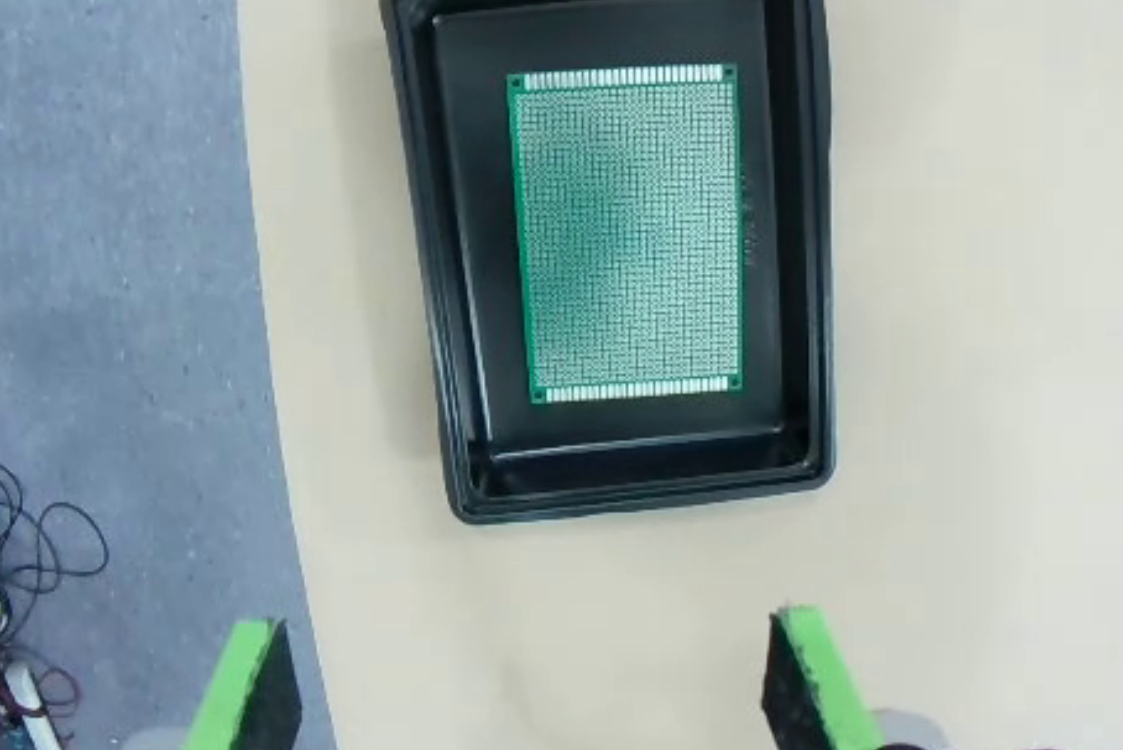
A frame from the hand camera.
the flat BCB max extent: 0.119 m
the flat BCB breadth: 0.080 m
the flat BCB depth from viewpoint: 0.311 m
